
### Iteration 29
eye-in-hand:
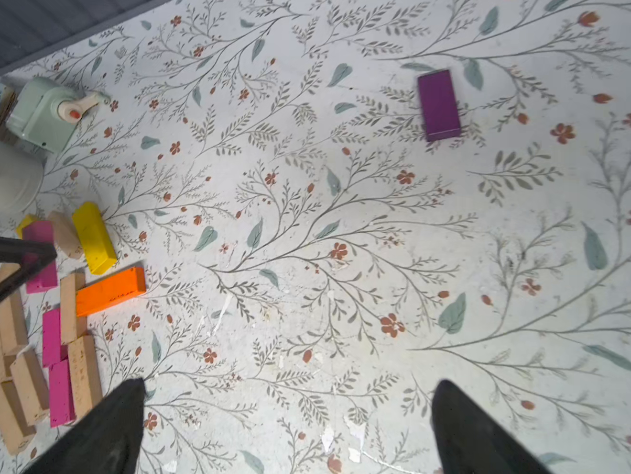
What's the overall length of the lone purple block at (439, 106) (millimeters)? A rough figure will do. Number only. 64

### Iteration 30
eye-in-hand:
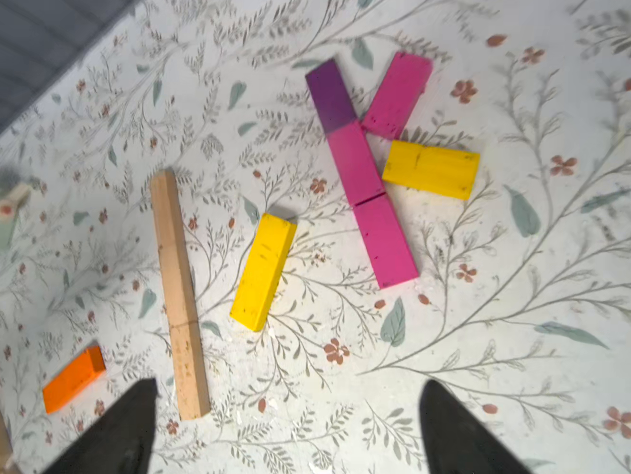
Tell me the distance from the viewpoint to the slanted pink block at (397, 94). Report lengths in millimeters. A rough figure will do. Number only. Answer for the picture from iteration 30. 248
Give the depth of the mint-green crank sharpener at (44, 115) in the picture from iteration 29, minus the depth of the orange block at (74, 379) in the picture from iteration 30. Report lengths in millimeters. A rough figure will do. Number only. 86
